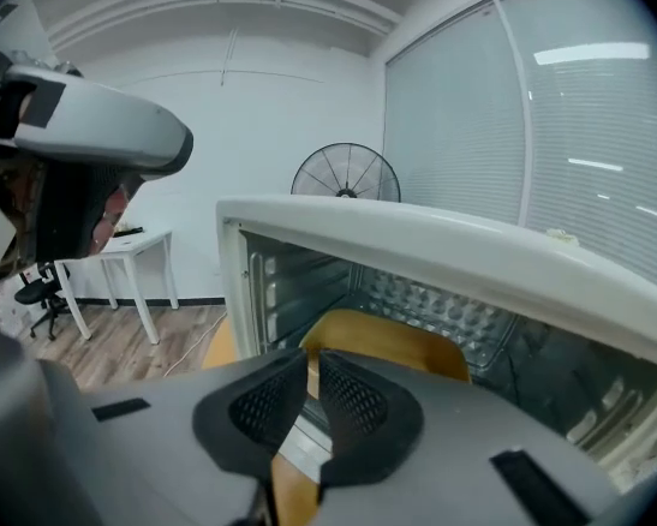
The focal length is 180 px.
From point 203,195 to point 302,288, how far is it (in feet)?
4.753

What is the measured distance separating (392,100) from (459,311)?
5.400 ft

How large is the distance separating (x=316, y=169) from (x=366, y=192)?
379 mm

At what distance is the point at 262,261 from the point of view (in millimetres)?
166

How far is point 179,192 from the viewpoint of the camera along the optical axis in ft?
3.603

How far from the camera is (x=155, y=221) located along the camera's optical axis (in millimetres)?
1085

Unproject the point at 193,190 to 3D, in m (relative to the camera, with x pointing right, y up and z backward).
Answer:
(-1.038, 0.568, -1.137)

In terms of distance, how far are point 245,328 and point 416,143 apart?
4.502 feet

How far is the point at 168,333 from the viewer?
101.4cm

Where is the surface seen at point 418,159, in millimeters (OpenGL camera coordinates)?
(588, 667, -1014)

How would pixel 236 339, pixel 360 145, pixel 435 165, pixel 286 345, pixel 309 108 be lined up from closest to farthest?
1. pixel 236 339
2. pixel 286 345
3. pixel 435 165
4. pixel 360 145
5. pixel 309 108

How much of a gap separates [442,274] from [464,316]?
283 mm

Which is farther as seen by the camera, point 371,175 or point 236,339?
point 371,175

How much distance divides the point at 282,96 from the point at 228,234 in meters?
1.660

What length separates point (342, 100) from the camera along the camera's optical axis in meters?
1.269

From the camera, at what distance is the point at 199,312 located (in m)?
1.323

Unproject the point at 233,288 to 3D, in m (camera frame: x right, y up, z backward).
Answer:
(-0.089, -0.025, -0.157)

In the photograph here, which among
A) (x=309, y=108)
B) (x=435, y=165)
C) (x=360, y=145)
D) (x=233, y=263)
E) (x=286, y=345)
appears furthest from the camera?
(x=309, y=108)

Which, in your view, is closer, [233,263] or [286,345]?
[233,263]

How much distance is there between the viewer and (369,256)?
83mm

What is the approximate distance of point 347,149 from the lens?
43.23 inches

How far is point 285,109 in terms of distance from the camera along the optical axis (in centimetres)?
116.3
